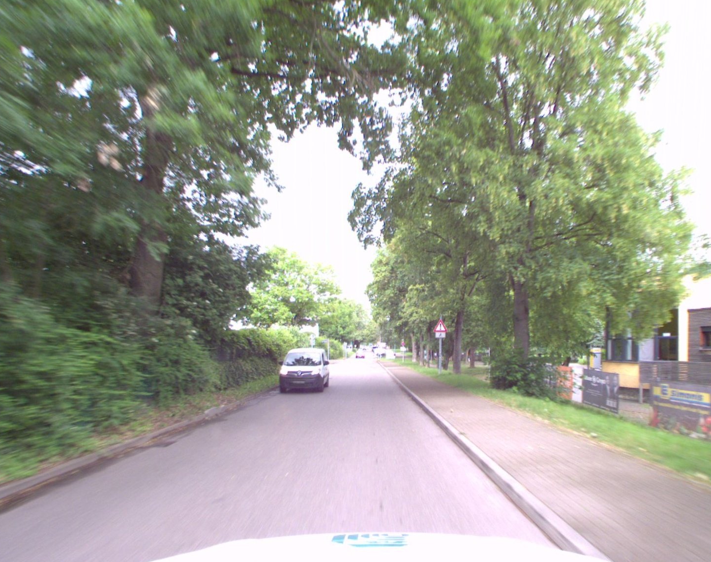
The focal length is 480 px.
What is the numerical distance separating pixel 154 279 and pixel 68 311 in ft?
15.0

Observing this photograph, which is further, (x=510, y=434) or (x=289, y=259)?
(x=289, y=259)

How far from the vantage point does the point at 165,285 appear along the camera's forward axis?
13.0 m

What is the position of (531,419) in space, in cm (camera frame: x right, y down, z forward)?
(354, 278, 927)

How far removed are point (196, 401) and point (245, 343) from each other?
293 inches

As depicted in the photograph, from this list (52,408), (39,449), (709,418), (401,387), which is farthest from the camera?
(401,387)

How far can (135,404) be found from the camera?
9.11 metres

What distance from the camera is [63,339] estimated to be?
7186mm

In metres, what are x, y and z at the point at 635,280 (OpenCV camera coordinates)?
(7.88, 0.06, 13.48)

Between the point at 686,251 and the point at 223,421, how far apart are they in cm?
1401

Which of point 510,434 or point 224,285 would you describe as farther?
point 224,285

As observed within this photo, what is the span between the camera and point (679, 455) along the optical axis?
545 centimetres

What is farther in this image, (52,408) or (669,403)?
(669,403)

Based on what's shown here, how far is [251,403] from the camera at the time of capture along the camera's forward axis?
14915mm

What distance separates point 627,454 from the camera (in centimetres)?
589

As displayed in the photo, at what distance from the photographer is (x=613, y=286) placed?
14.4 meters

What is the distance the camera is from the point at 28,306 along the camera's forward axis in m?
6.92

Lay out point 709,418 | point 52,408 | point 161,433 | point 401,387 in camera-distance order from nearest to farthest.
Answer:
point 52,408
point 161,433
point 709,418
point 401,387

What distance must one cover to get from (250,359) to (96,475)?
48.2ft

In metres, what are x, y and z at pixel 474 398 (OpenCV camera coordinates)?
(3.50, 3.46, 13.63)

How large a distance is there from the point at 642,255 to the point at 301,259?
1766 inches

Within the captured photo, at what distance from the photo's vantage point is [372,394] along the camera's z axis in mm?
17150

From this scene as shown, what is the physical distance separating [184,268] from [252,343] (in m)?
7.83
